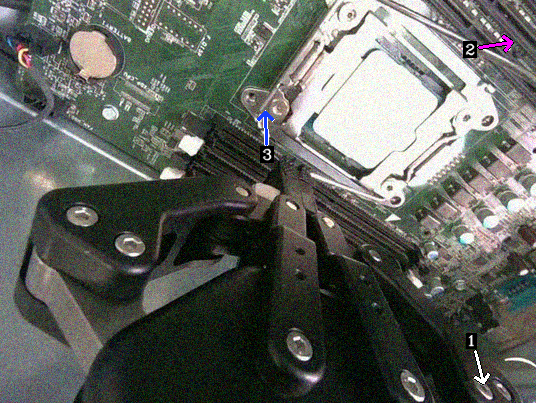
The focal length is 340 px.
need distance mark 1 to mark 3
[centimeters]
Just about 12.2 centimetres.
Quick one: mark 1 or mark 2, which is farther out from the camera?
mark 2
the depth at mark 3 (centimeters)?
Roughly 15.2 centimetres.
